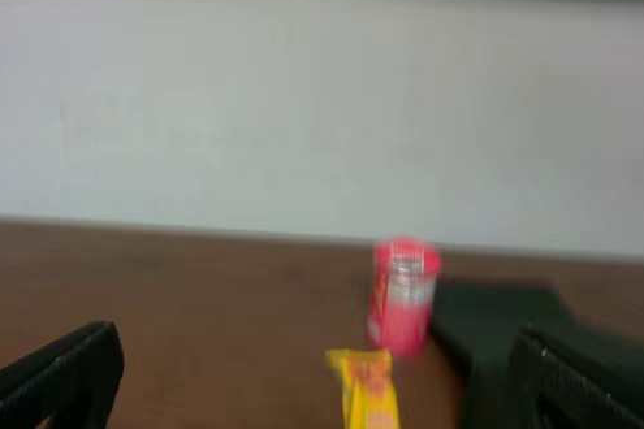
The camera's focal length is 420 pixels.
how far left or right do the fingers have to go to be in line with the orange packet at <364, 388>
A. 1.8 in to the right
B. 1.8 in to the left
A
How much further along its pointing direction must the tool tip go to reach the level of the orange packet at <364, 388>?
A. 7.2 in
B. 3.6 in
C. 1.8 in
A
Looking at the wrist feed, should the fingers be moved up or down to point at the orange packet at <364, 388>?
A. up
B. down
B
